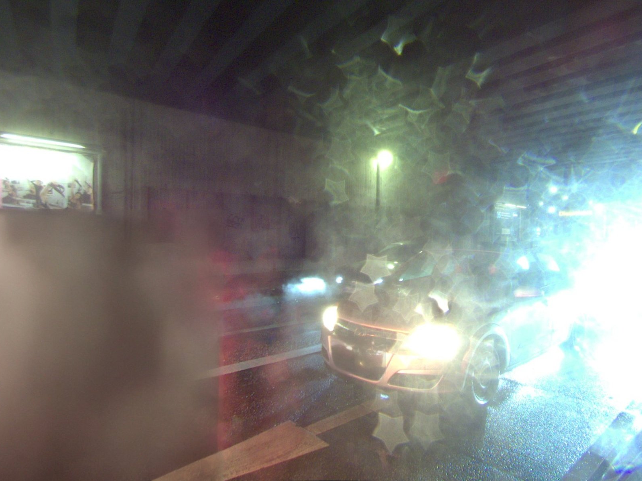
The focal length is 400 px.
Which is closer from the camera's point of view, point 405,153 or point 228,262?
point 228,262

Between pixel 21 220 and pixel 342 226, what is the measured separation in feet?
32.3

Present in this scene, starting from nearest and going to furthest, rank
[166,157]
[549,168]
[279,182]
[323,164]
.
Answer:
[166,157], [279,182], [323,164], [549,168]

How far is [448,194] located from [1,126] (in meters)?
17.7

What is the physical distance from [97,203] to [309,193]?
6.76 metres

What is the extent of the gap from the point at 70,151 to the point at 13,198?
59.9 inches

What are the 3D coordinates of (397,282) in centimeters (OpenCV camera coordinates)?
(89, 47, 465)

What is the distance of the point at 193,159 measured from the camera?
37.4ft

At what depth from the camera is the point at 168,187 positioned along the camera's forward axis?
432 inches

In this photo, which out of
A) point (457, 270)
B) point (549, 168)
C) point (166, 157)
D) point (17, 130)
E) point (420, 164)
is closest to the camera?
point (457, 270)

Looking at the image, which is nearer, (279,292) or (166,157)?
(279,292)

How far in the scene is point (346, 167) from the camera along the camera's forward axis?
50.3 feet

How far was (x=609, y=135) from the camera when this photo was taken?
14.9m

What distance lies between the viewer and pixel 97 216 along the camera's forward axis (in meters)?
9.72

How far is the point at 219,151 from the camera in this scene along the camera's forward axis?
1192 centimetres

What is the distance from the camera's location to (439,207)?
1961 centimetres

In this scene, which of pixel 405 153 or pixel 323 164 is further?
pixel 405 153

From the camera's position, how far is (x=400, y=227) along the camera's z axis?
1764cm

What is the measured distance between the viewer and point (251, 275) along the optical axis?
478 inches

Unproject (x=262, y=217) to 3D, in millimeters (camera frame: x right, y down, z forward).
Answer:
(-1868, -724, 12895)

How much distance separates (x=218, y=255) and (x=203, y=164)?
262 cm

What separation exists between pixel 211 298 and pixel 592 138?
50.3 ft

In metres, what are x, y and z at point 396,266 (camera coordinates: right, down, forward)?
(0.97, 0.32, 5.08)
